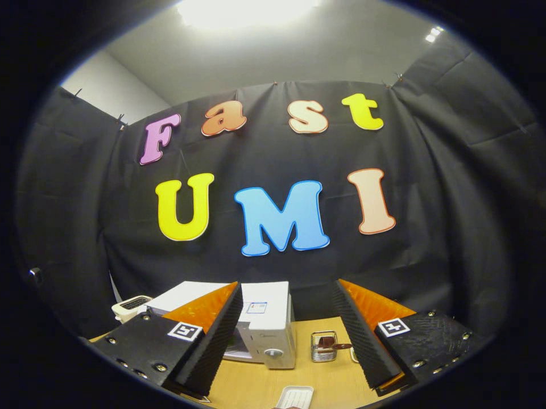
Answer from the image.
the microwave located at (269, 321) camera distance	32.7 centimeters
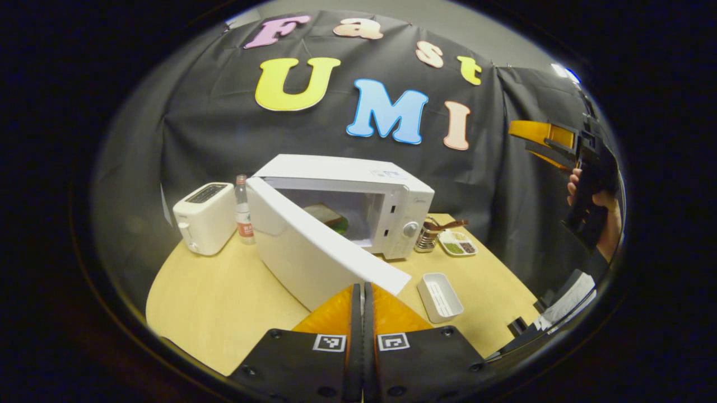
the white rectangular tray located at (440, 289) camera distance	41.4 centimeters
